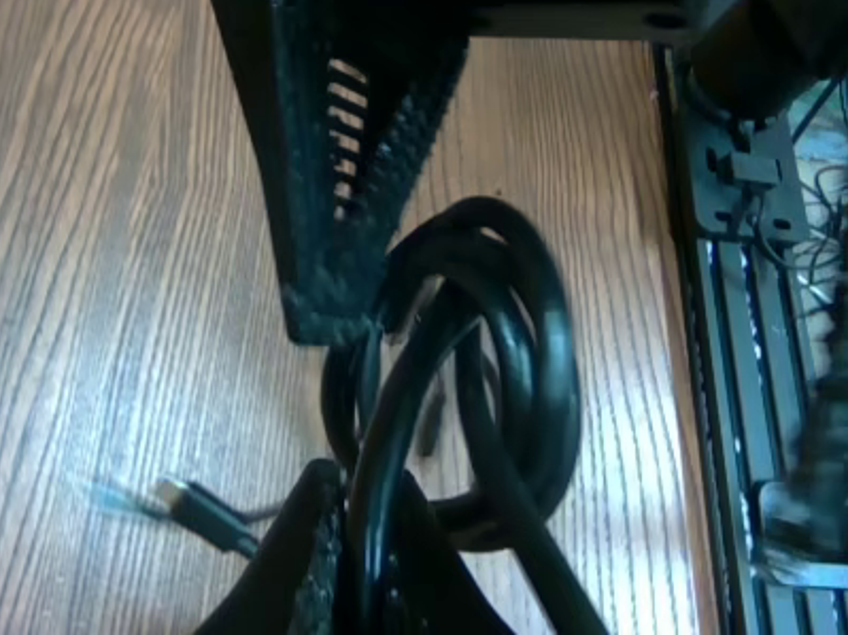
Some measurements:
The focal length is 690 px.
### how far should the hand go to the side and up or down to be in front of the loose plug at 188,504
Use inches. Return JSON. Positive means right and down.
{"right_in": -3.2, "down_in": 6.4}

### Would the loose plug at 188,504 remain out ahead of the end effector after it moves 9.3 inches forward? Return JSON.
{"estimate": false}

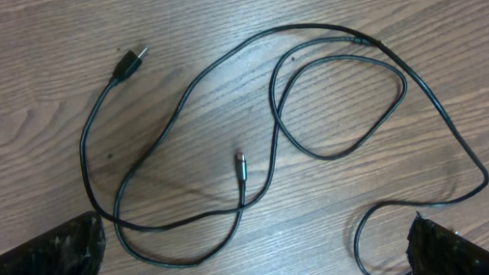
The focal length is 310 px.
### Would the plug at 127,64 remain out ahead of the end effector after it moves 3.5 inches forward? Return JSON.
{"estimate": true}

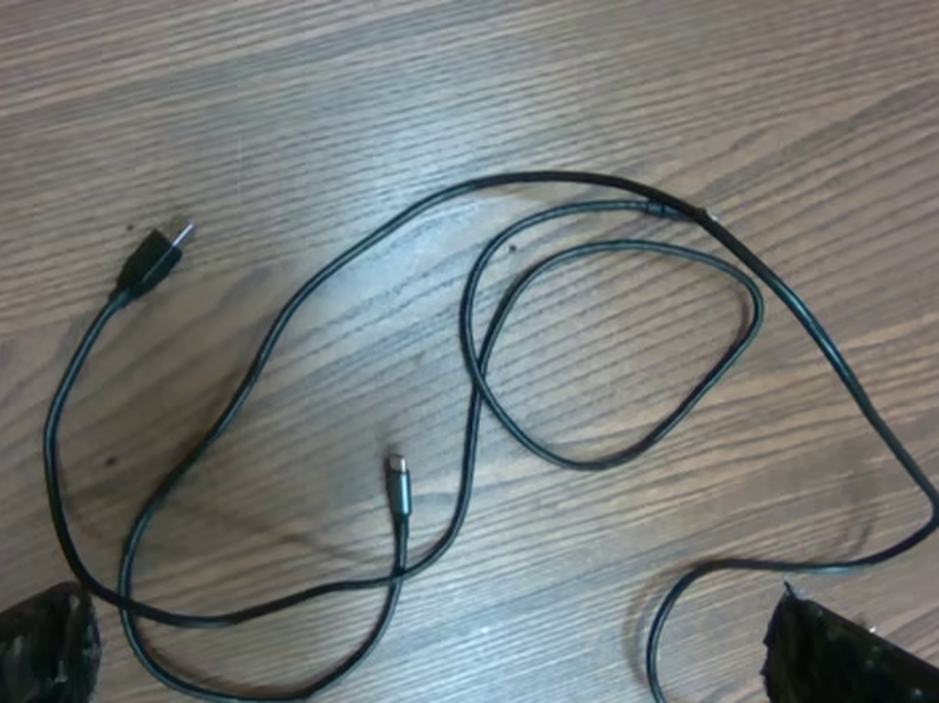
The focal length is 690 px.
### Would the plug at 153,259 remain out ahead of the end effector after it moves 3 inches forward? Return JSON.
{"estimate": true}

